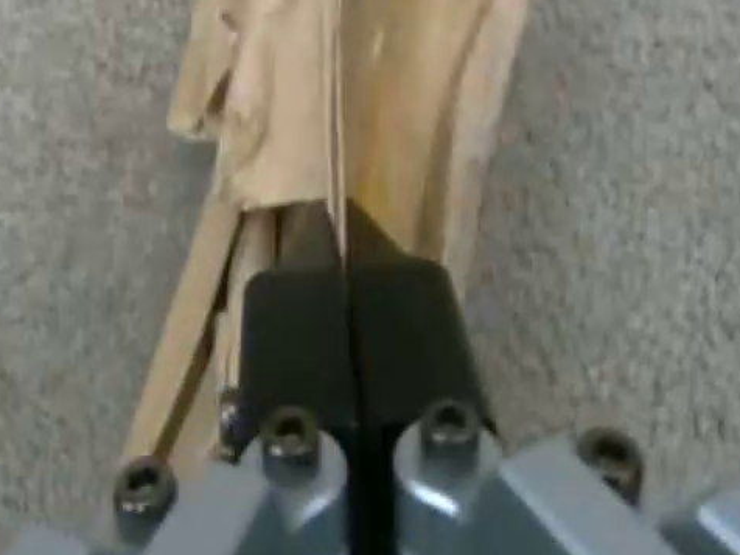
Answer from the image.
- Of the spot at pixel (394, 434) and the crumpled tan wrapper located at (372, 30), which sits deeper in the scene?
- the crumpled tan wrapper located at (372, 30)
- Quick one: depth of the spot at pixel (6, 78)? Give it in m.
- 0.169 metres
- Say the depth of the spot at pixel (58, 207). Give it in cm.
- 16.5 centimetres
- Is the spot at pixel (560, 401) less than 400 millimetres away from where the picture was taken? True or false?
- true
